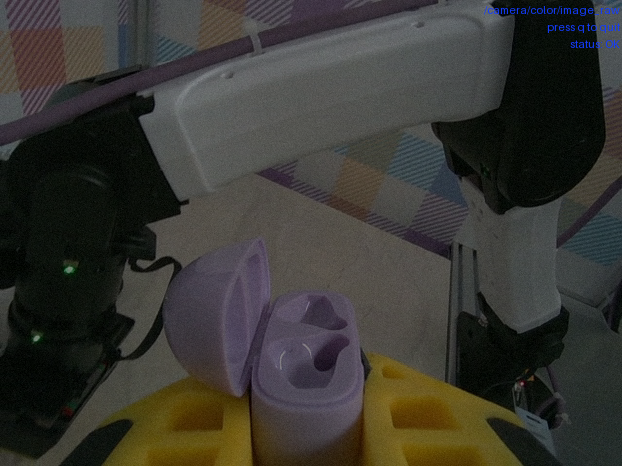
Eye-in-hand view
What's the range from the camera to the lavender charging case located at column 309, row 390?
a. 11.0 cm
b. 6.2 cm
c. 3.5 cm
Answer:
b. 6.2 cm
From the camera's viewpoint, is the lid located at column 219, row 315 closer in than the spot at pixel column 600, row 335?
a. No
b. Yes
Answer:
b. Yes
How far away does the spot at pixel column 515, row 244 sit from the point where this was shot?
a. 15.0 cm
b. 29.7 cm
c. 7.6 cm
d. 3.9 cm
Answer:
b. 29.7 cm
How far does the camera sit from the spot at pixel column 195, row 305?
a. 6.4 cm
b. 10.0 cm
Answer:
a. 6.4 cm
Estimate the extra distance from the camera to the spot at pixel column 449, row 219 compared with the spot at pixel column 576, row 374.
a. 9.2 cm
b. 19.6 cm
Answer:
b. 19.6 cm
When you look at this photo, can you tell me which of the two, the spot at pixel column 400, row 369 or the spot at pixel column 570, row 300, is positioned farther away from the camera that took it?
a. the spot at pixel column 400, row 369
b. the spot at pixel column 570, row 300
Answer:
b. the spot at pixel column 570, row 300
